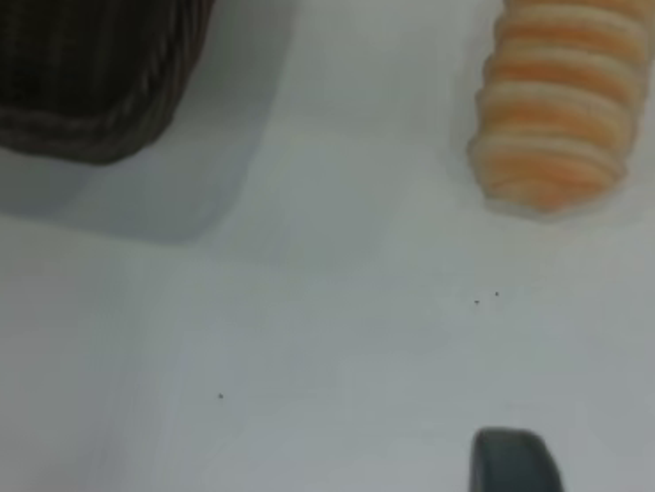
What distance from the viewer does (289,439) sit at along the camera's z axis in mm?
435

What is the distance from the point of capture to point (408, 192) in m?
0.463

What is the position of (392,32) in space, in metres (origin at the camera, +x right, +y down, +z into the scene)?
(0.029, -0.096, 0.487)

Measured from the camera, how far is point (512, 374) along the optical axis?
0.434m

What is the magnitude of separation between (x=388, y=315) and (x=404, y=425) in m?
0.046

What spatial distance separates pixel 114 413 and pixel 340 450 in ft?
0.314

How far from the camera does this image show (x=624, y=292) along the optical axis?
17.31 inches

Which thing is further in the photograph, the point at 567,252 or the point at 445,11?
the point at 445,11

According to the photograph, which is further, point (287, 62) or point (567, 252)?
point (287, 62)

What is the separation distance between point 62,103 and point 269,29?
100 mm

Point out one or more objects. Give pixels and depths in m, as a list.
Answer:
- bread (570, 71): 0.423 m

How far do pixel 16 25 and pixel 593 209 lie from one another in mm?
267

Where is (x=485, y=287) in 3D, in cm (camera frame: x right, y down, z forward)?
(6.5, 1.7, 44.6)

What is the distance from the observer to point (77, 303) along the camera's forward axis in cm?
46.3

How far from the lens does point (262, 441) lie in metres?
0.436

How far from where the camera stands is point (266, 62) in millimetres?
489

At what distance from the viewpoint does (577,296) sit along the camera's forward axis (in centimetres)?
44.1
